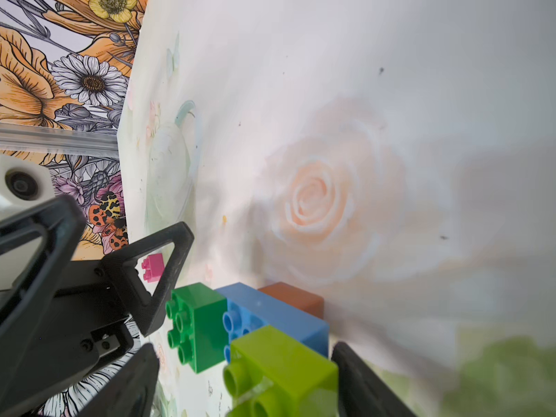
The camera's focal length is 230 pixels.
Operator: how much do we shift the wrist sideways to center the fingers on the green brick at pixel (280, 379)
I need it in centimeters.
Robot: Maybe 1.0 cm to the right.
